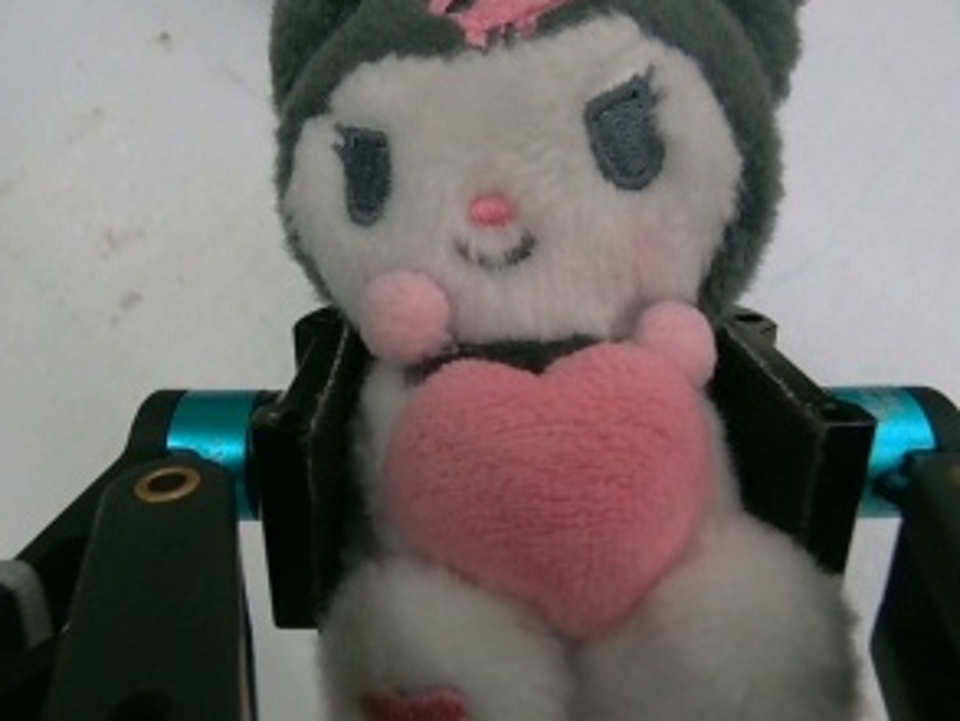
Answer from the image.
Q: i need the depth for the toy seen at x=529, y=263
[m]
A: 0.078 m
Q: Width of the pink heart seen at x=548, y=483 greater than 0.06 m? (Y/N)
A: N
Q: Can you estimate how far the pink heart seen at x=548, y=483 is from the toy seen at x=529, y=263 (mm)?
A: 24 mm
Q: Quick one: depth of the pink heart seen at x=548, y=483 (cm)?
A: 6.6 cm
